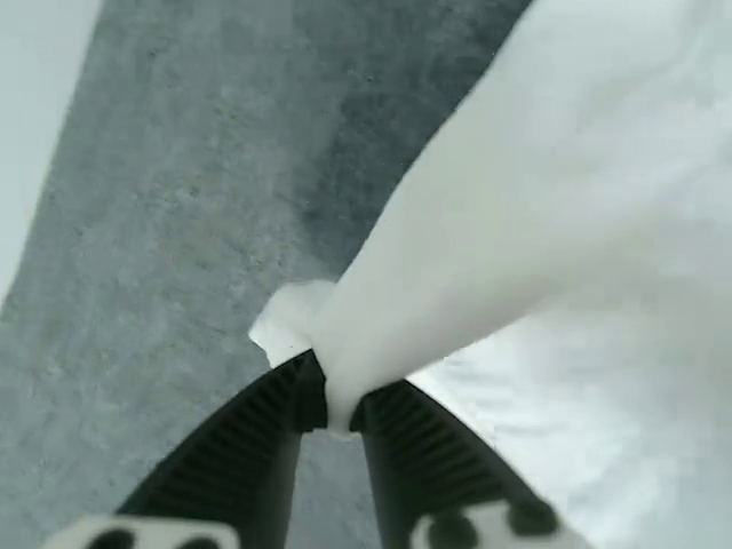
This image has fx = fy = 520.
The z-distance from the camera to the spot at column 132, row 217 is 31cm.
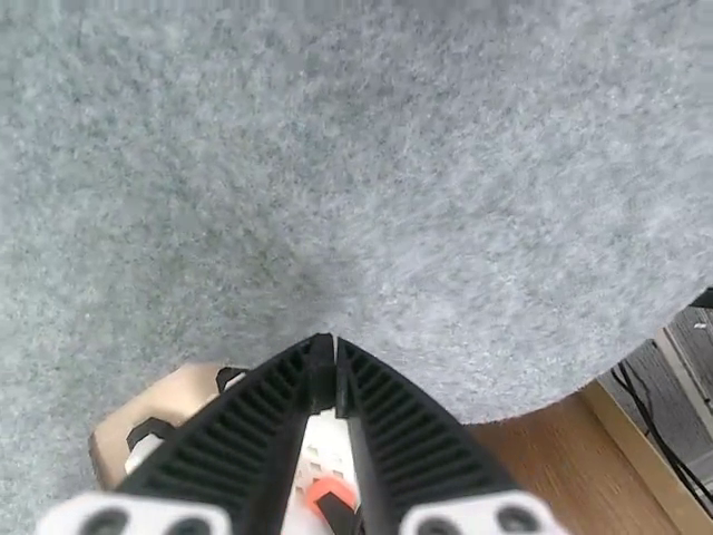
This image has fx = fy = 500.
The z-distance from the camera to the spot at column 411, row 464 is 9cm.
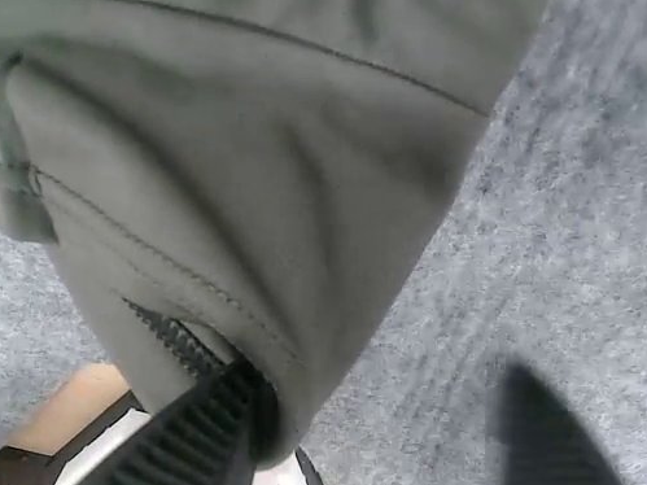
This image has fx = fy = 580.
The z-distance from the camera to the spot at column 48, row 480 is 25cm.
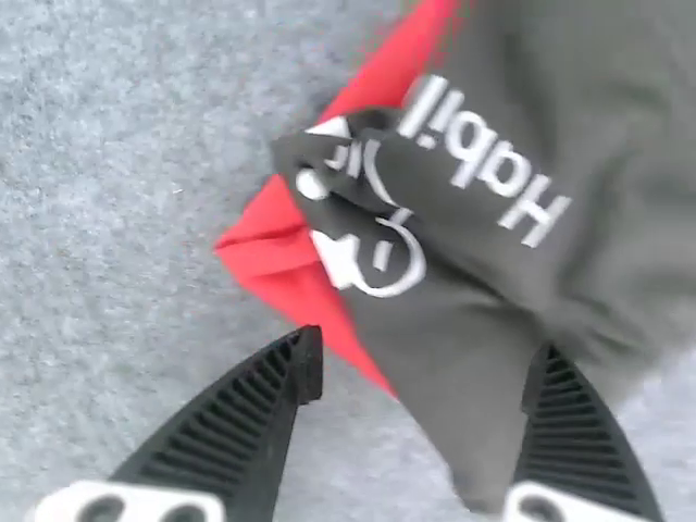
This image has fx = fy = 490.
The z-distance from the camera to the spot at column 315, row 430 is 23cm.
